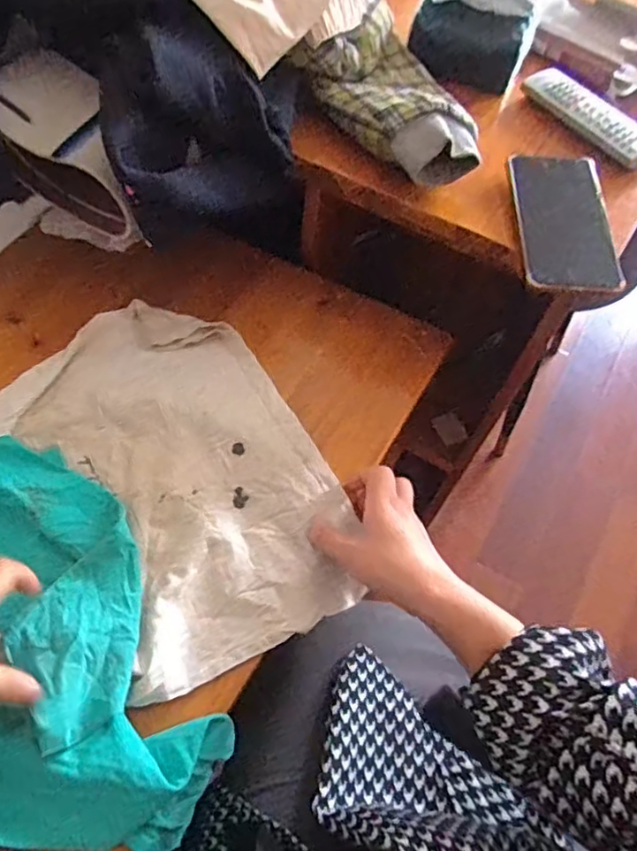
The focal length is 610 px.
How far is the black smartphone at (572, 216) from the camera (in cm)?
54.6
